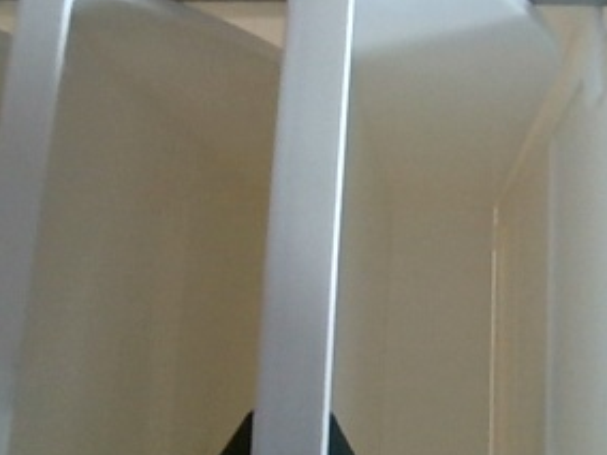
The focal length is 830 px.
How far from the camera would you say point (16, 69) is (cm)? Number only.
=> 18.1
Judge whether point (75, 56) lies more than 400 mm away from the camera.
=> no
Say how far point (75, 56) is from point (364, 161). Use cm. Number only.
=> 11.7
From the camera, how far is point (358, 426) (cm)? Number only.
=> 29.8
